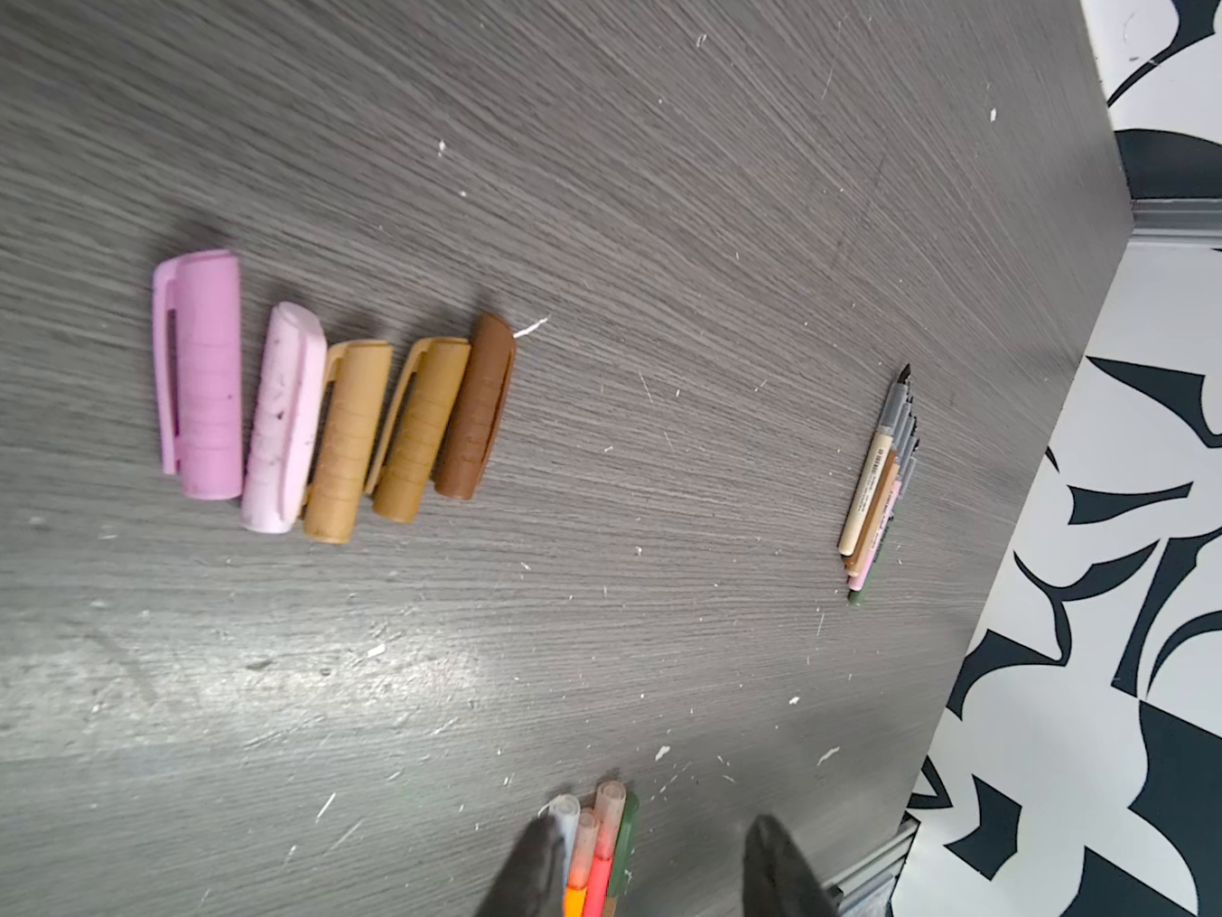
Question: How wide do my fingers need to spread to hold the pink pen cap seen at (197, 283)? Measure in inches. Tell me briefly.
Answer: The width of the pink pen cap seen at (197, 283) is 0.8 inches.

